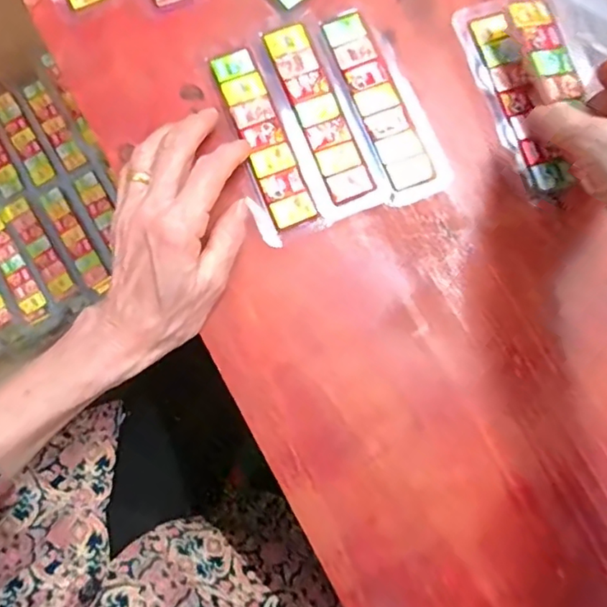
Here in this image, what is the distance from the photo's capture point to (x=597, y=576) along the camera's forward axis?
12.91 inches

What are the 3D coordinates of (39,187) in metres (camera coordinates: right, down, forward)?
(-0.301, -0.132, 0.606)

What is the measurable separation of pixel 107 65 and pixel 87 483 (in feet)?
0.979

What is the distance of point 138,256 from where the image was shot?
0.987 ft

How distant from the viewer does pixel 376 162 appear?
343 mm

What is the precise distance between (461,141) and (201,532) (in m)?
0.333

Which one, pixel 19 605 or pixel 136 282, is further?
pixel 19 605

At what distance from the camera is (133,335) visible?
0.307 meters

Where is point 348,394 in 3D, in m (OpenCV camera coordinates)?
(0.025, 0.051, 0.329)

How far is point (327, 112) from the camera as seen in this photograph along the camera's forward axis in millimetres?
342

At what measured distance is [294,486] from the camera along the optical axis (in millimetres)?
318

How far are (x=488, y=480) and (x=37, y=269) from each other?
1.629 feet

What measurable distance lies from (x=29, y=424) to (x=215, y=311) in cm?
12.0

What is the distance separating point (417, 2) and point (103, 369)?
0.309m

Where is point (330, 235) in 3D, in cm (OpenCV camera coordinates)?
(1.5, -4.1, 33.5)

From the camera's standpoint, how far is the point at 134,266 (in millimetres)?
303

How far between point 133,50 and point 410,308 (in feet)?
0.780

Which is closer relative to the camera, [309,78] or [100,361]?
[100,361]

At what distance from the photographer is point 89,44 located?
338mm

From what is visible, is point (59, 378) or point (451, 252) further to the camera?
point (451, 252)

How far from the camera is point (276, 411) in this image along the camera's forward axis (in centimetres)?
32.3
